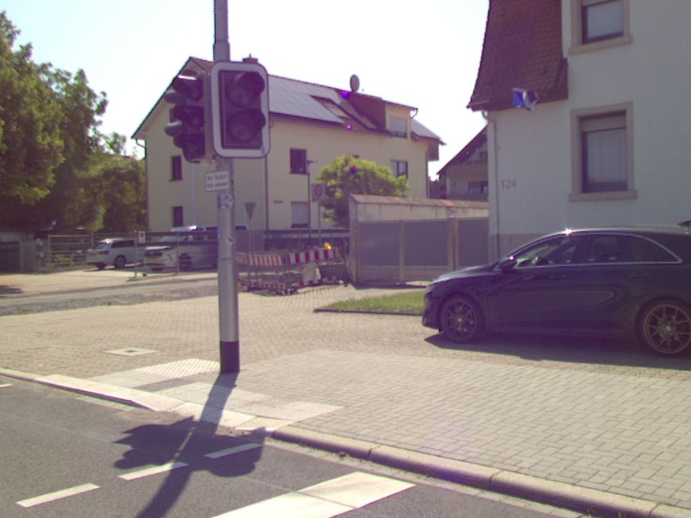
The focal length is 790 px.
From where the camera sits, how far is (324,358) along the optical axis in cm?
966

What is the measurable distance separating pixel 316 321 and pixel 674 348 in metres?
6.50

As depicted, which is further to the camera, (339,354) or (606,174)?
(606,174)

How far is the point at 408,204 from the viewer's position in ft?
79.8

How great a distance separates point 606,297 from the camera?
29.4 ft

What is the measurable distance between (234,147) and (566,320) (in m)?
4.33

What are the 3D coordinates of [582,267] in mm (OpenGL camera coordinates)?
(2789, -92, -9236)

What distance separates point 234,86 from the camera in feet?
27.9

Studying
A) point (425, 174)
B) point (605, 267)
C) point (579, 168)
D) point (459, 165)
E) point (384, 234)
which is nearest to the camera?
point (605, 267)

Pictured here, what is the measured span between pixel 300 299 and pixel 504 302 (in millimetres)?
9765

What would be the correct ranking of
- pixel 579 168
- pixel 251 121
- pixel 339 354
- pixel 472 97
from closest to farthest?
pixel 251 121
pixel 339 354
pixel 579 168
pixel 472 97

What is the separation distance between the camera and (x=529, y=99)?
641 inches

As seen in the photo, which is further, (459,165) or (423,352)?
(459,165)

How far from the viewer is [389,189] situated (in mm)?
27593

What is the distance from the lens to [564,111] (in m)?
17.1

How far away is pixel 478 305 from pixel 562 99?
845cm

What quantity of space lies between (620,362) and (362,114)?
141ft

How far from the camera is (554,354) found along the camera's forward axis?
9.16 meters

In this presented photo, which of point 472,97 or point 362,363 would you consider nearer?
point 362,363

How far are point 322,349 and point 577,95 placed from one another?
947 cm

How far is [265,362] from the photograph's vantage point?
956 centimetres

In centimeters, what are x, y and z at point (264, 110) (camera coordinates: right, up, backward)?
(-86, 155, -847)

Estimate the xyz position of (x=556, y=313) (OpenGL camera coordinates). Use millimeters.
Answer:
(2504, -626, -9322)
